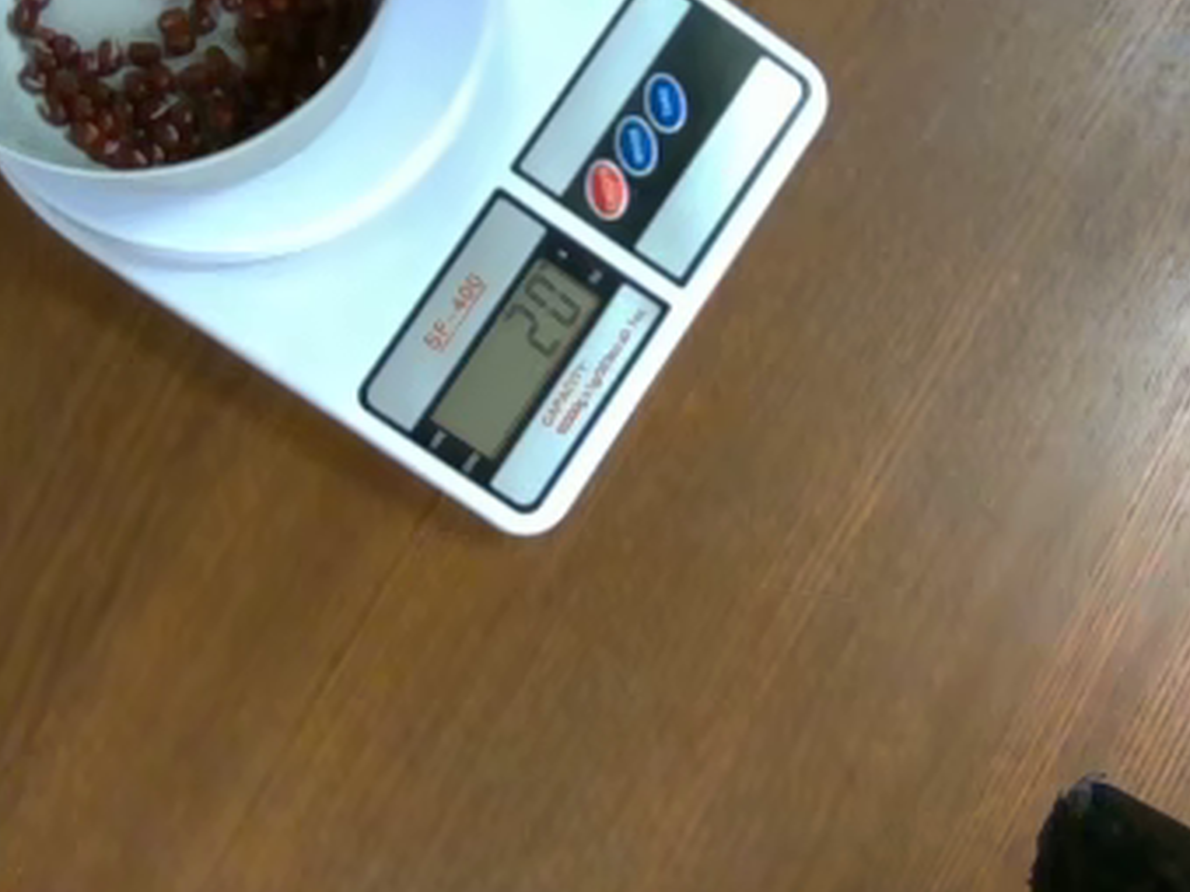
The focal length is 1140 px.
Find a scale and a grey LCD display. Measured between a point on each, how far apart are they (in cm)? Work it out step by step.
Scale: pixel (474, 264), depth ≈ 29.8 cm
Grey LCD display: pixel (544, 316), depth ≈ 29.9 cm
Gap across the image ≈ 2.3 cm
Depth gap = 29.9 - 29.8 = 0.1 cm
Straight-line distance = √(gap across the image² + depth gap²) = √(2.3² + 0.1²) = 2.3 cm
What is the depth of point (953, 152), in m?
0.32
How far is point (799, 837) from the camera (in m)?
0.30
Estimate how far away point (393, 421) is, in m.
0.29
